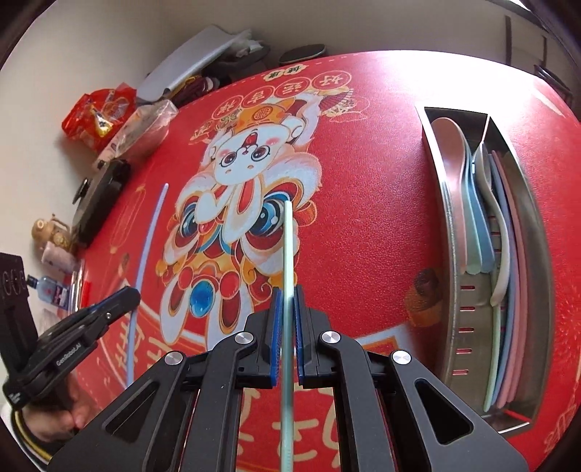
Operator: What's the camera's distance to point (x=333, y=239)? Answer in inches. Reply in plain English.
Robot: Roughly 7.4 inches from the viewpoint.
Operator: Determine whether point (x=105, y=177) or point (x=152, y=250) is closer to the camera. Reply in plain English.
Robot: The nearer one is point (x=152, y=250).
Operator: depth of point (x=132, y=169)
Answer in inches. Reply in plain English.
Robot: 18.8 inches or so.
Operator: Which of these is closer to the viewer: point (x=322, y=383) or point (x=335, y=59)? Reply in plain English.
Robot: I'd say point (x=322, y=383).
